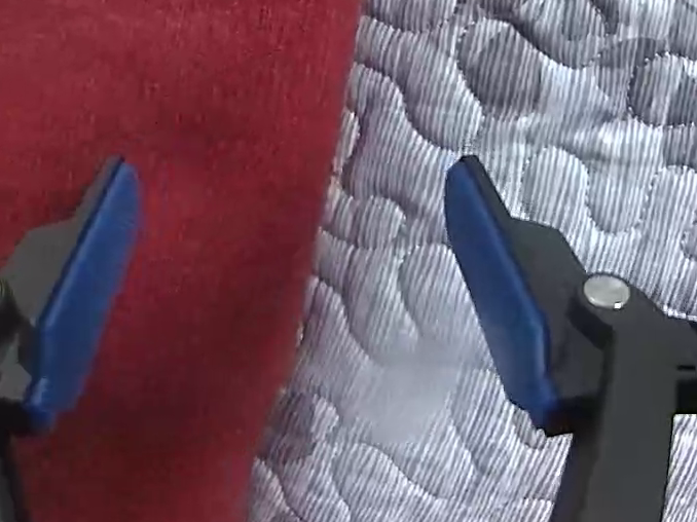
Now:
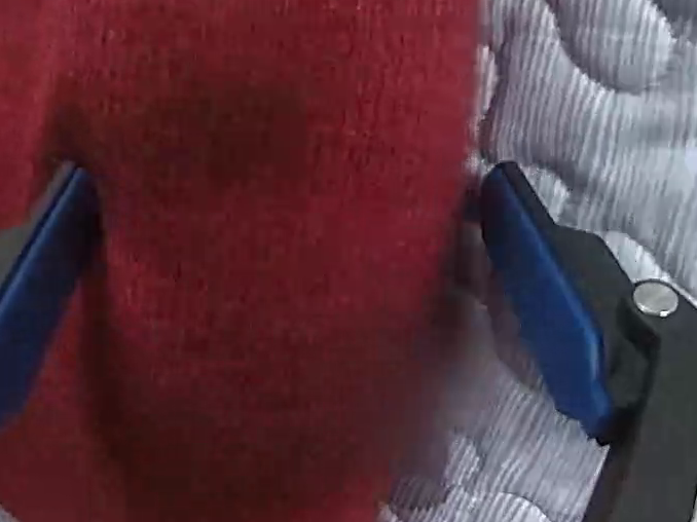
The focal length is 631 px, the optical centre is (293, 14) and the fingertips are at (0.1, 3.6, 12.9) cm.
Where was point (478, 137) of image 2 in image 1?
[341, 174]
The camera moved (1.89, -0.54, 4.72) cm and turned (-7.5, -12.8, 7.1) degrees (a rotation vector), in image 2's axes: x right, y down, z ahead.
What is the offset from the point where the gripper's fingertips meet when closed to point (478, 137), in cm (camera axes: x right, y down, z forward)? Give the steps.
Same point in image 1: (341, 174)
Lens distortion: small
Corrected for the turn = (341, 174) rotated by (7.5, 12.8, -7.1) degrees = (500, 77)
Disparity in y = 77 − 137 = -60 px
Pixels from centre = 77 − 14 = 63 px
Depth = (focal length × move down − pixels from centre × move ahead) ÷ disparity = (631 × (-0.54) − 63 × 4.72) ÷ (-60) = (-340.74 − 297.36) ÷ (-60) = -638.1 ÷ (-60) = 10.6 cm
Right of the camera ≈ 3.3 cm
Down from the camera ≈ 2.2 cm
From the fingertips = (right, down, depth) − fingertips = (3.3, 2.2, 10.6) − (0.1, 3.6, 12.9) = (3.2, -1.4, -2.3) cm
Between the fingers? no
